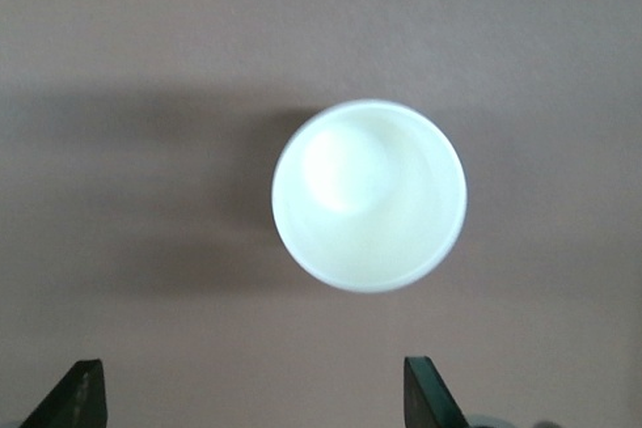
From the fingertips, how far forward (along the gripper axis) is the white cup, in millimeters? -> 112 mm
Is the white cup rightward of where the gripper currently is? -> yes
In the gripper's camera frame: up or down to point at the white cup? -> up
